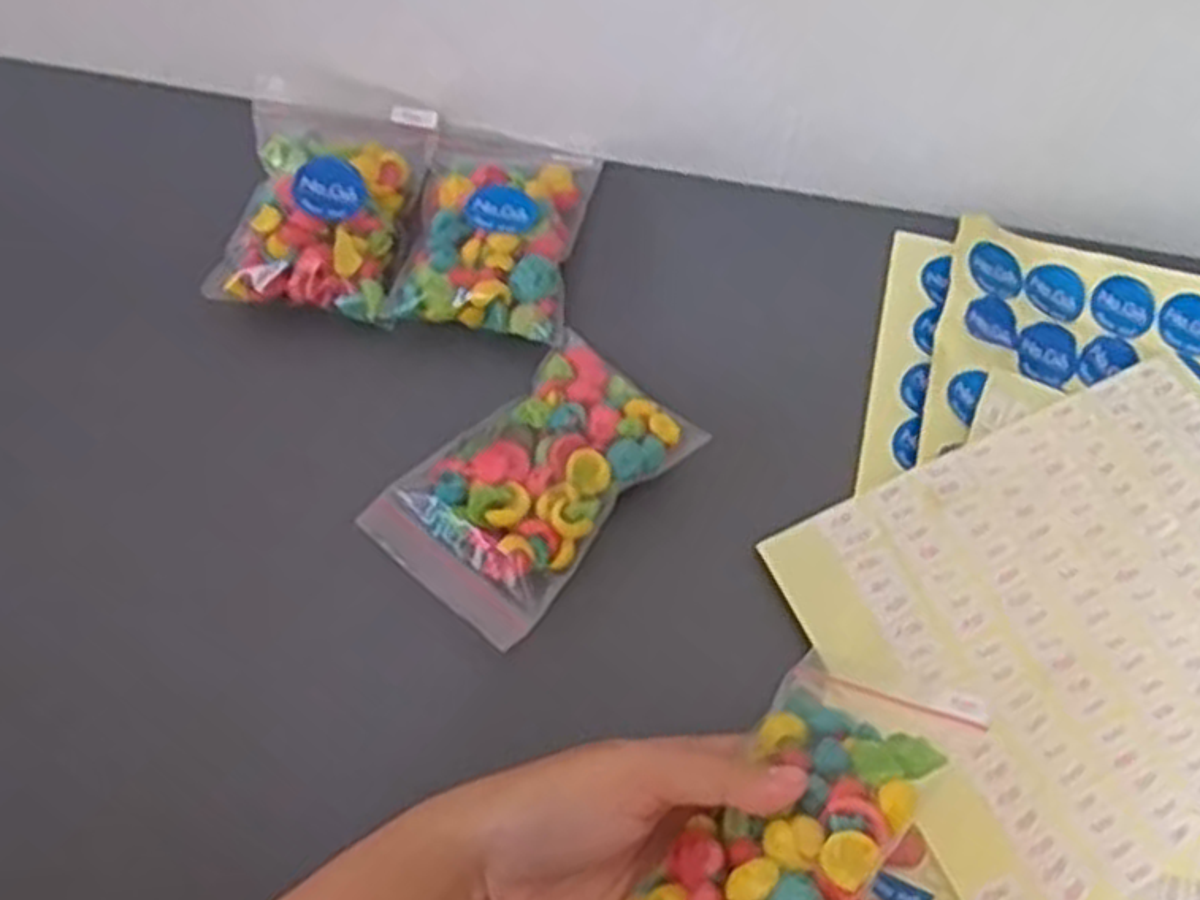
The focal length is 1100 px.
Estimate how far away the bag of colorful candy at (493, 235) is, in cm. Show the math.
Edge pixels: (519, 139), (471, 330)
Real span ~ 8.5 cm
Apparent span = sqrt((519 - 471)**2 + (330 - 139)**2) = 197 px
Distance from the camera = focal length * real span / apparent span = 1100 * 8.5 / 197 = 47.5 cm
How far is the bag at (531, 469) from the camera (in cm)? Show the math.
Edge pixels: (624, 374), (427, 590)
Real span ~ 11.2 cm
Apparent span = sqrt((624 - 427)**2 + (590 - 374)**2) = 292 px
Distance from the camera = focal length * real span / apparent span = 1100 * 11.2 / 292 = 42.2 cm
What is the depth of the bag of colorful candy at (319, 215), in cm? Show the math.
Edge pixels: (354, 82), (294, 306)
Real span ~ 9.8 cm
Apparent span = sqrt((354 - 294)**2 + (306 - 82)**2) = 232 px
Distance from the camera = focal length * real span / apparent span = 1100 * 9.8 / 232 = 46.5 cm
